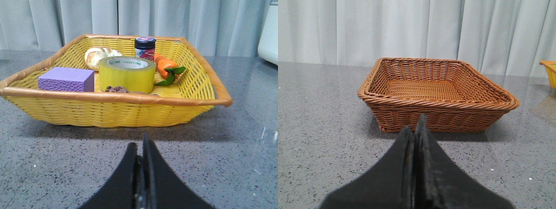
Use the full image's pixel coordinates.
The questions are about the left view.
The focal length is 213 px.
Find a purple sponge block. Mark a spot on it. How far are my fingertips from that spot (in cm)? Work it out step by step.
Where the fingertips would meet: pixel (143, 158), depth ≈ 11.7 cm
Purple sponge block: pixel (66, 78), depth ≈ 28.0 cm
Forward = object depth − fingertip depth = 28.0 − 11.7 = 16.3 cm
Right of the fingertips ≈ -9.6 cm
Down from the fingertips ≈ -5.9 cm
Straight-line distance = √(forward² + right² + down²) = √(16.3² + (-9.6)² + (-5.9)²) = 19.8 cm
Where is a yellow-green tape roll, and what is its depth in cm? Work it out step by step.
Pixel: (127, 74)
Edges: (99, 73), (154, 75)
Span in the image = √((154 − 99)² + (75 − 73)²) = 55 px
Physical span ≈ 10.3 cm
Distance from the camera = focal length × physical span / span in the image = 213 × 10.3 / 55 = 39.9 cm
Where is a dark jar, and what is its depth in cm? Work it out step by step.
Pixel: (144, 48)
Edges: (134, 47), (154, 49)
Span in the image = √((154 − 134)² + (49 − 47)²) = 20 px
Physical span ≈ 4.5 cm
Distance from the camera = focal length × physical span / span in the image = 213 × 4.5 / 20 = 47.9 cm
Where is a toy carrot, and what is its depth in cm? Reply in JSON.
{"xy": [165, 66], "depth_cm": 46.2}
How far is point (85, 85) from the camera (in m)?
0.282
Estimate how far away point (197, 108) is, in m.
0.256
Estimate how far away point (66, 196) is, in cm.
20.0
